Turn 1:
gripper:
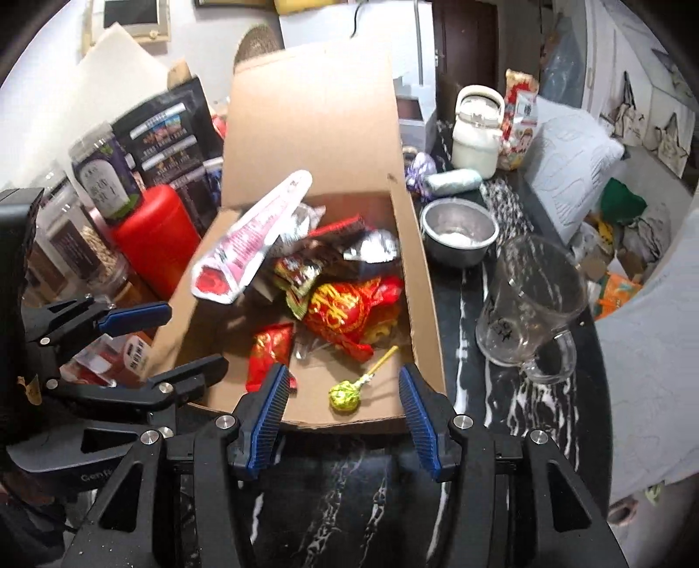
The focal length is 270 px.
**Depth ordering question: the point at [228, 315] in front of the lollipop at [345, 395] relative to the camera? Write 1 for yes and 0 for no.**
0

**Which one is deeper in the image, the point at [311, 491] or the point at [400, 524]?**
point at [311, 491]

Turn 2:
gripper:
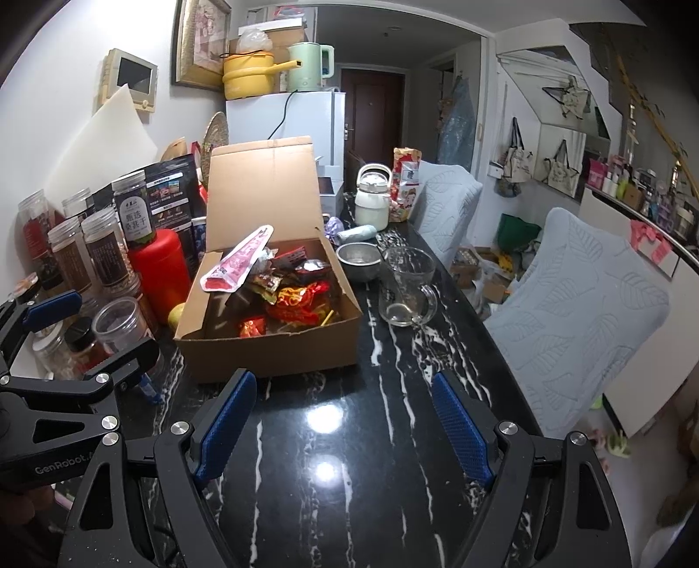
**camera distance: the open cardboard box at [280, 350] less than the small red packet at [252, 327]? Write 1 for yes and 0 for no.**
1

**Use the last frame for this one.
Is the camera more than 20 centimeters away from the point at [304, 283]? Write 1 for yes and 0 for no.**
1

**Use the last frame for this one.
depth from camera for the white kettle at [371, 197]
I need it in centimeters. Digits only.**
69.2

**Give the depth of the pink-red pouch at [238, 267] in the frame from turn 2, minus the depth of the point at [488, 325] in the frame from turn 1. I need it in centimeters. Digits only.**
15.9

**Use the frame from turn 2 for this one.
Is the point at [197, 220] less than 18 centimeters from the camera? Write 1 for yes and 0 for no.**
0

